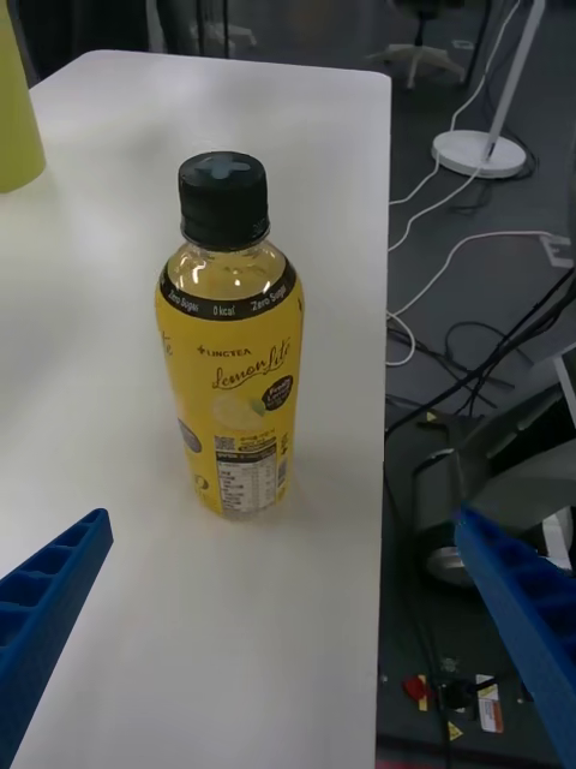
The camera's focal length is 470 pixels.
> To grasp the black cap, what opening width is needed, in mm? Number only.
29
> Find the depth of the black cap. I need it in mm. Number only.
151
